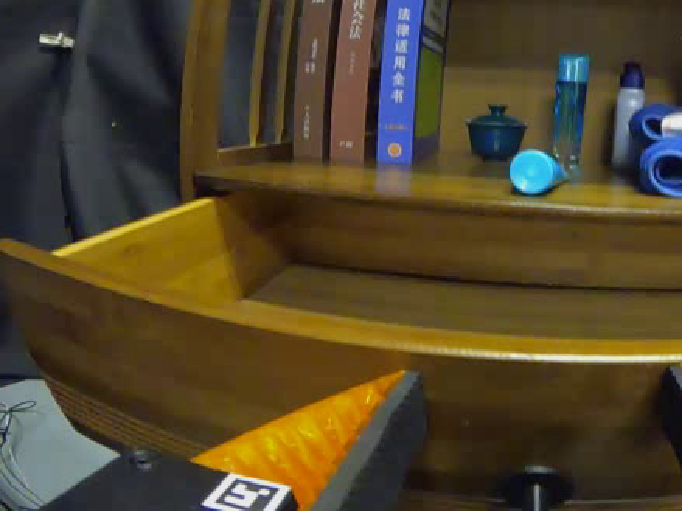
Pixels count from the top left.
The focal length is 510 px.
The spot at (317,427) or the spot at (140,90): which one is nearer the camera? spot at (317,427)
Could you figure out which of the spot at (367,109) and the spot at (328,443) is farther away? spot at (367,109)
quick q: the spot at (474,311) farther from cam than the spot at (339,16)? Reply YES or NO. NO
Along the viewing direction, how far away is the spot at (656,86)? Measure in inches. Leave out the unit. 20.3
